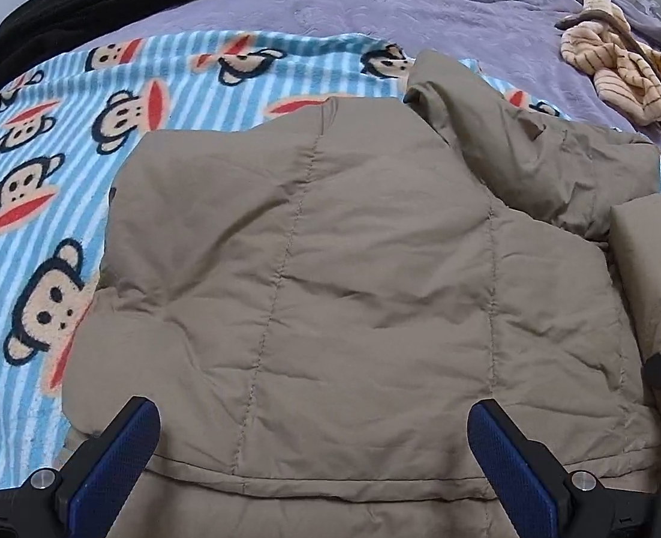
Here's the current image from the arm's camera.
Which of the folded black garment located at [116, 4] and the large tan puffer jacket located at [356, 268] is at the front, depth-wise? large tan puffer jacket
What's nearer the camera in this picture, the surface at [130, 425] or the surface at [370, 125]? surface at [130, 425]
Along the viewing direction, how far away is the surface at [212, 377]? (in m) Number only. 0.130
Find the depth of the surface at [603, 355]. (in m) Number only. 0.156
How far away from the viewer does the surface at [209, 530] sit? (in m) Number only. 0.108
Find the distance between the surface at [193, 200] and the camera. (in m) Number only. 0.164
